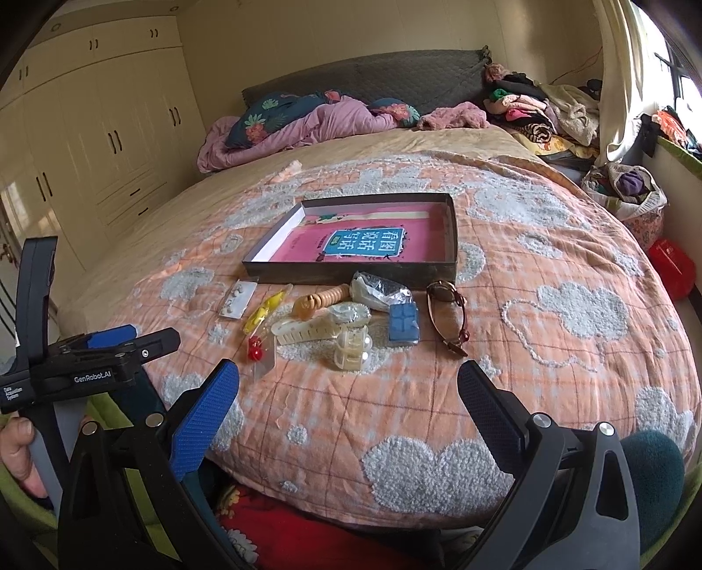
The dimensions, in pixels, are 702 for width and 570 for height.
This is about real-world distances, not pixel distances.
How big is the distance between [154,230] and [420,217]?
100.3cm

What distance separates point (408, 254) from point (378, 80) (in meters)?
1.99

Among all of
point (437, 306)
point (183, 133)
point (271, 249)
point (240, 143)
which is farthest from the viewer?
point (183, 133)

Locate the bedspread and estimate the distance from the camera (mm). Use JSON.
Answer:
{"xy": [548, 364], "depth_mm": 203}

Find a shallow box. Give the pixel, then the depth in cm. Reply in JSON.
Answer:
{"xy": [351, 268], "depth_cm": 32.7}

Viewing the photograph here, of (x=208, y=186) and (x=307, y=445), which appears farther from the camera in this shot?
(x=208, y=186)

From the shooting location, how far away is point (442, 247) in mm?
379

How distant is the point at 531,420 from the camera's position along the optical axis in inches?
2.44

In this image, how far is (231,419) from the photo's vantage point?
0.25 meters

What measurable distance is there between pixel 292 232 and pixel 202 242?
0.23 m

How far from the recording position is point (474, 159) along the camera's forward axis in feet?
2.19

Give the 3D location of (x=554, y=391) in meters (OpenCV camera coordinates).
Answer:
(0.191, 0.097, 0.183)

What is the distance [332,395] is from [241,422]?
0.351 ft

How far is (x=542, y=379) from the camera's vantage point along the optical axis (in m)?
0.20

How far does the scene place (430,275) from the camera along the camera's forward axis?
30.4 cm

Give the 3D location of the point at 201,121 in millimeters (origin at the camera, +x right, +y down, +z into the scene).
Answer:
(-1639, -1854, 2247)

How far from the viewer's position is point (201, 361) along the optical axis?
30.0 centimetres

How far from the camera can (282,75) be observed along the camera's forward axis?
6.031 ft
